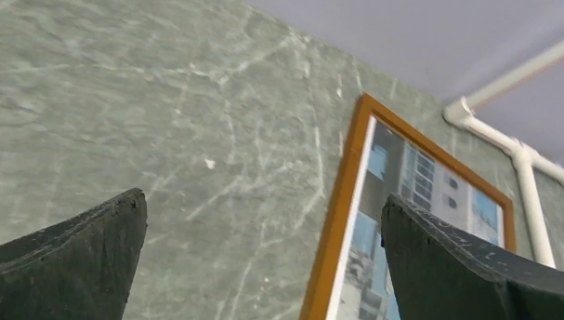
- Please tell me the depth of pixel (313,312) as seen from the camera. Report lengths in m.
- I'd say 0.413 meters.
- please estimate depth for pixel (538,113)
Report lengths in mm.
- The depth is 748 millimeters.
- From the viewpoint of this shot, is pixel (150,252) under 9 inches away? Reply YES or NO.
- NO.
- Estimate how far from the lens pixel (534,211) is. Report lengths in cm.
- Estimated at 70.7 centimeters.
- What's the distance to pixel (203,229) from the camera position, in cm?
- It's about 40.2 centimeters away.
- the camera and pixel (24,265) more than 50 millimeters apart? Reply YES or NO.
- YES.
